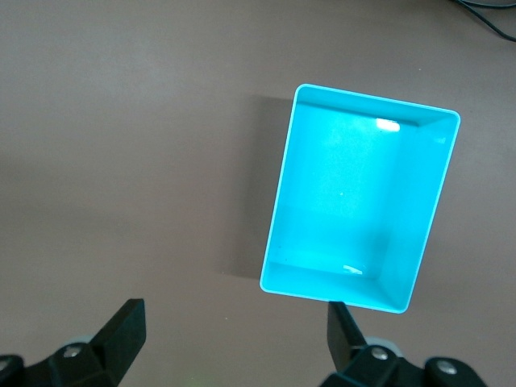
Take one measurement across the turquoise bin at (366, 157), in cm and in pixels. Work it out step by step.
Actual size ≈ 25.3 cm
Opposite edges: (278, 186), (434, 214)
Size in pixels = √((434 - 278)² + (214 - 186)²) = 158 px
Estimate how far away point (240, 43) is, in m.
0.524
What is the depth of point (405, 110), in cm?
47.2
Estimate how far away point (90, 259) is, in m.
0.596
